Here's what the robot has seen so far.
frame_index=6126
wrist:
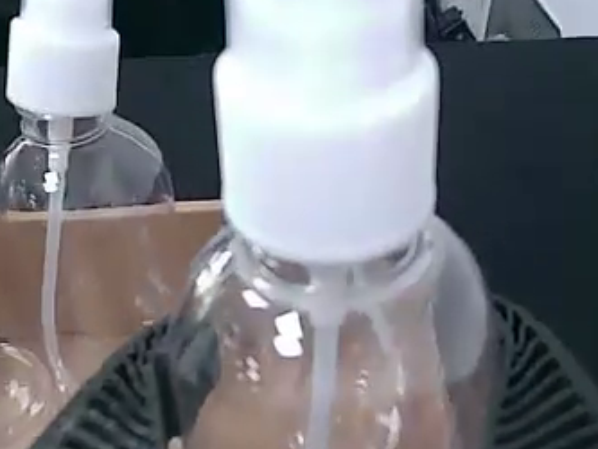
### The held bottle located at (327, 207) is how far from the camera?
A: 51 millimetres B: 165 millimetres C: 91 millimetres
C

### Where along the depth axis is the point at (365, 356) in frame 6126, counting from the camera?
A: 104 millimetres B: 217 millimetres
A

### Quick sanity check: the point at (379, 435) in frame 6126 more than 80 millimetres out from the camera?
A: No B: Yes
B

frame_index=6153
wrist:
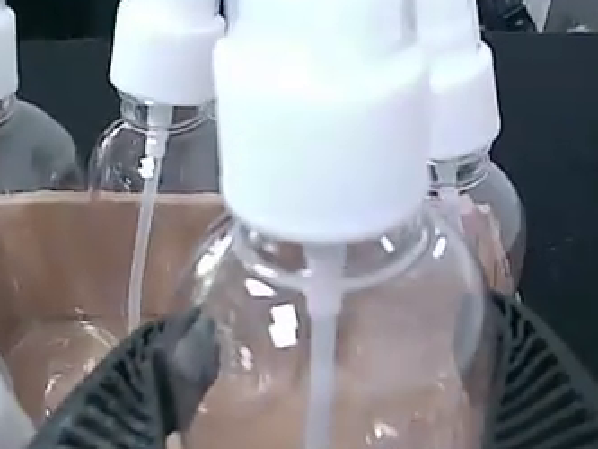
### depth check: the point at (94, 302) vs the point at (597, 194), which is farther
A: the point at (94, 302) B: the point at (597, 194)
B

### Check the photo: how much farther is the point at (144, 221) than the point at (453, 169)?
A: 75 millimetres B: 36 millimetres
B

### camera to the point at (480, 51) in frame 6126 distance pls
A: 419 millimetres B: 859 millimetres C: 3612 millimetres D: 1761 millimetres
A

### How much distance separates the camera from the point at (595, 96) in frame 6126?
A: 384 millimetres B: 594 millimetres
A

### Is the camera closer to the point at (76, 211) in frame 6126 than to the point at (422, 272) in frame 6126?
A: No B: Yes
A

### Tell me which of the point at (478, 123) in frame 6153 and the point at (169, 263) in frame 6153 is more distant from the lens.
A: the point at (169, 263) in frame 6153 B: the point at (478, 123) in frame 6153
A

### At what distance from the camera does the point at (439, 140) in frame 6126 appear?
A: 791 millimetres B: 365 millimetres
B

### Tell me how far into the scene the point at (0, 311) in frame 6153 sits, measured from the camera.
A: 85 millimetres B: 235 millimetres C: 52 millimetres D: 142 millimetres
B

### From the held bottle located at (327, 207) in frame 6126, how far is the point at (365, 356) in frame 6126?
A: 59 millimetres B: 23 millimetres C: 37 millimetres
B

